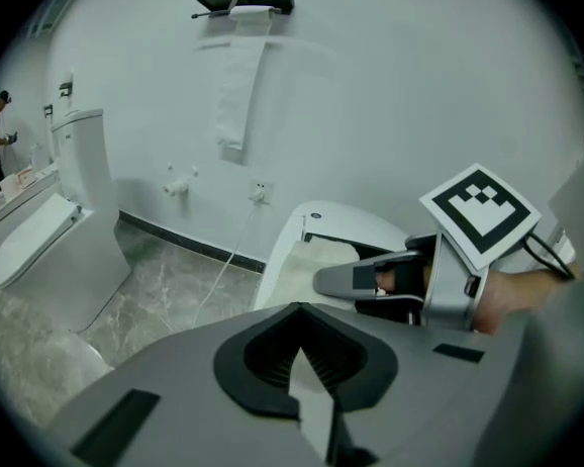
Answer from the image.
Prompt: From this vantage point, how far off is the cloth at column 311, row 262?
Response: Around 171 mm

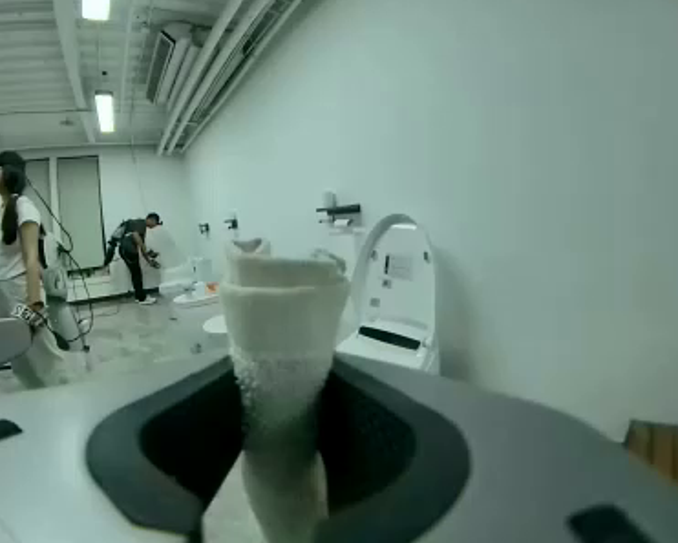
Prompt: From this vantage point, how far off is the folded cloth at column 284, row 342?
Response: Around 87 mm

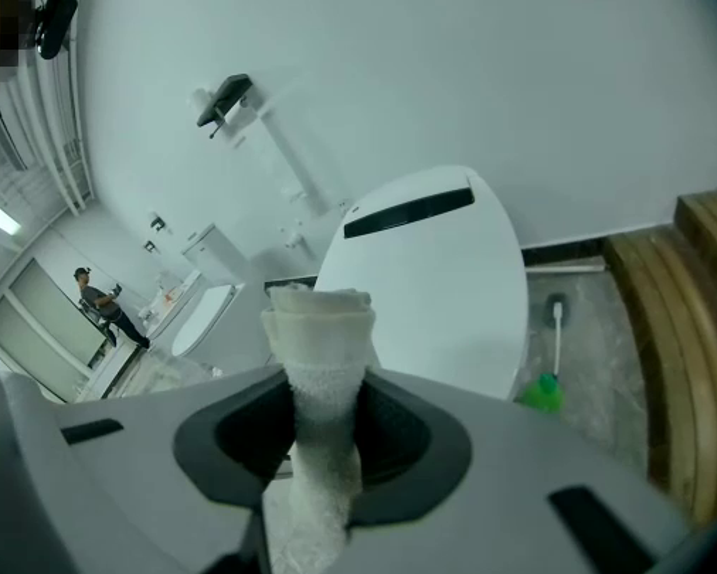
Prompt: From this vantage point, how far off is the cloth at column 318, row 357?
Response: Around 87 mm

